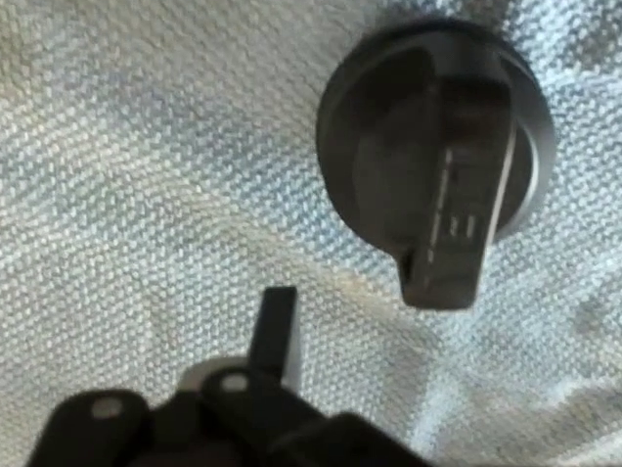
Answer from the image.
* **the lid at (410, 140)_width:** 2.9 inches
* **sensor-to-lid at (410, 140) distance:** 7.7 inches
